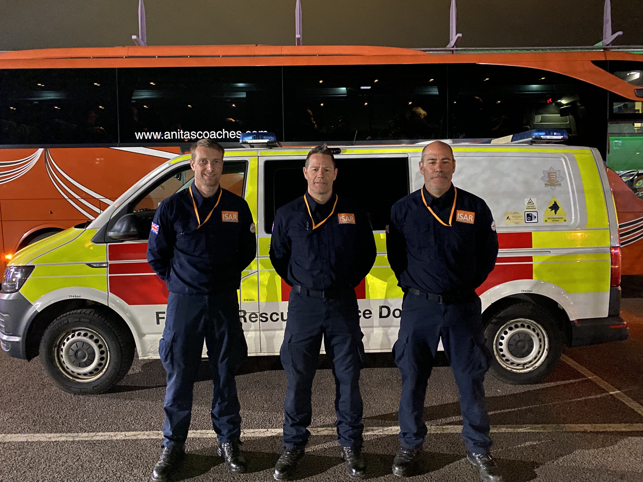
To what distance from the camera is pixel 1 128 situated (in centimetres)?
758

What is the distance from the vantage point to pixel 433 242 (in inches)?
117

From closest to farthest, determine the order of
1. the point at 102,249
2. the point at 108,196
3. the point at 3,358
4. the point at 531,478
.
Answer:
the point at 531,478, the point at 102,249, the point at 3,358, the point at 108,196

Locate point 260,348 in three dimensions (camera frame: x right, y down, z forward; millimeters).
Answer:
(-546, 954, 4293)

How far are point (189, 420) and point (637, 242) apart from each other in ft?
26.0

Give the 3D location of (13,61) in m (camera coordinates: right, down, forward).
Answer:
(-4.85, -2.83, 7.60)

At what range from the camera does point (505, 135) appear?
25.9ft

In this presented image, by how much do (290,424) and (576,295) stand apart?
2849 mm

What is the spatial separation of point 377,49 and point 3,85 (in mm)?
5997

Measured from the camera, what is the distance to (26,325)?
4188 mm

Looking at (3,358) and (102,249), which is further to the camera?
(3,358)

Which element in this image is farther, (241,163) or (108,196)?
(108,196)

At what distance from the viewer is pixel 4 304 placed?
4230mm

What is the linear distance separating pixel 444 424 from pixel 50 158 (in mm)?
6955

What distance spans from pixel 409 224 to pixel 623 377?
10.3 ft

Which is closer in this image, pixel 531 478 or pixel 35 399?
pixel 531 478

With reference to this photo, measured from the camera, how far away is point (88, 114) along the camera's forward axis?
7.62 meters

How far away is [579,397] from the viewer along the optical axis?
4.18m

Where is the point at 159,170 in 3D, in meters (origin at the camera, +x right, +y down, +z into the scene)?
(-1.40, -0.60, 4.17)

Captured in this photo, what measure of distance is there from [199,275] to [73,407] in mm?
2059

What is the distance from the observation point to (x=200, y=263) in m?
3.04

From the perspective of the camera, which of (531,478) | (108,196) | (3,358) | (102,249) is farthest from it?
(108,196)

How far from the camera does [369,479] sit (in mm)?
2957
